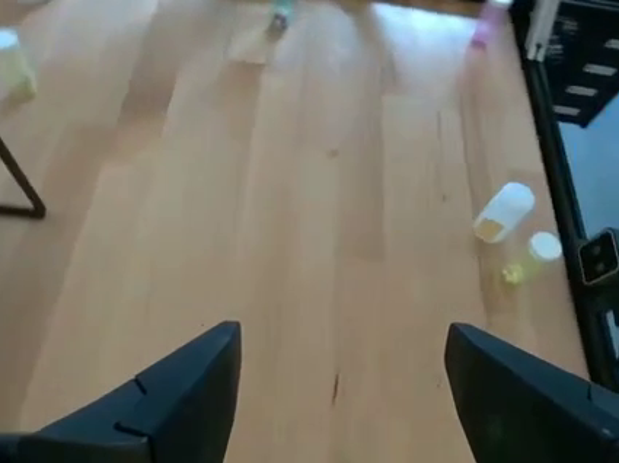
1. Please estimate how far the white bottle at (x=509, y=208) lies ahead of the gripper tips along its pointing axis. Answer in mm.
Still 324mm.
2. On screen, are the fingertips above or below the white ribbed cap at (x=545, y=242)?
The fingertips appear below the white ribbed cap at (x=545, y=242) in the picture.
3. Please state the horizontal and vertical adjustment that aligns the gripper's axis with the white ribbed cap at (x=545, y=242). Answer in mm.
It's 200mm right and 64mm down in the gripper's frame.
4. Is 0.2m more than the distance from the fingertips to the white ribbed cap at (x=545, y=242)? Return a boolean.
False
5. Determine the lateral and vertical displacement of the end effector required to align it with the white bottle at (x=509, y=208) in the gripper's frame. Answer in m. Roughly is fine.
The in-plane displacement from the gripper axis to the white bottle at (x=509, y=208) amounts to 0.18m right and 0.04m down.
